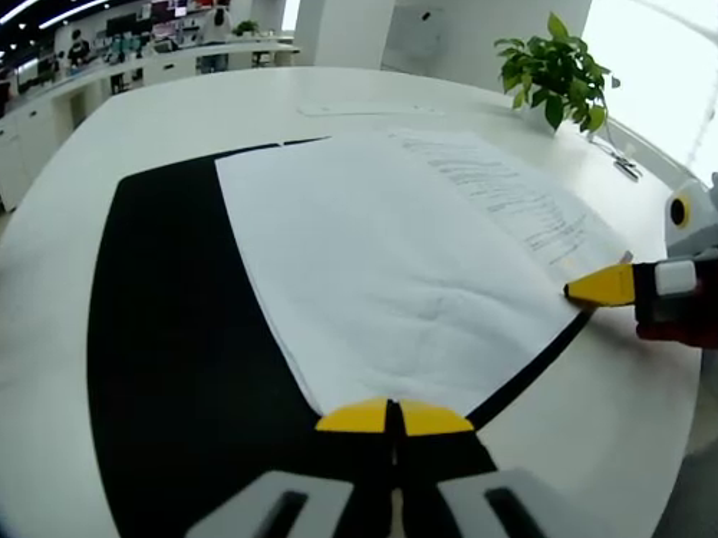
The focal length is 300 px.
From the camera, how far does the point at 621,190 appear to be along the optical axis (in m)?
0.48

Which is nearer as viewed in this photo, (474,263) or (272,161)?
(474,263)

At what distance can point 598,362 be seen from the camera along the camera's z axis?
0.15 m

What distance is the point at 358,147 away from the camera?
309mm

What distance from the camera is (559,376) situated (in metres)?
0.14

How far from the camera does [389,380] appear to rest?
5.15 inches

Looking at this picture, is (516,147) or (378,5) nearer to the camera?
(516,147)

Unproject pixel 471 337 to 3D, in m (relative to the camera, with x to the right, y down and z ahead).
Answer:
(0.059, 0.037, 0.149)

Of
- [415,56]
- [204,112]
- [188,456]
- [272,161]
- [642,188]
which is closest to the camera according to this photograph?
[188,456]

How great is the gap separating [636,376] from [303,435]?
22.4 cm

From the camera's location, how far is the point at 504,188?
285mm

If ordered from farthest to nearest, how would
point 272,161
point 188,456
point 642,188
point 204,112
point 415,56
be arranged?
point 415,56 > point 642,188 > point 204,112 > point 272,161 > point 188,456

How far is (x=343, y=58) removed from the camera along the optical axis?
2.34m

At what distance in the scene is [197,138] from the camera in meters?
0.31

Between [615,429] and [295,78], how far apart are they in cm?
85.8

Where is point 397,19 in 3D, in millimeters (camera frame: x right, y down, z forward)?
(354, -2906, 2623)

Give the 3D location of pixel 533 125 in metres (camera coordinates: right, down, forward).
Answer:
(0.499, -0.421, 0.704)

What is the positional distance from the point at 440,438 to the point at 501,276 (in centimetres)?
13.8

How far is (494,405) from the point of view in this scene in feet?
0.42

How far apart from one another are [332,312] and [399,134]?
284 mm

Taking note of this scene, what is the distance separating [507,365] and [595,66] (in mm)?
947

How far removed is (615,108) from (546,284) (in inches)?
98.66

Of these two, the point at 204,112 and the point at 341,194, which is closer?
the point at 341,194
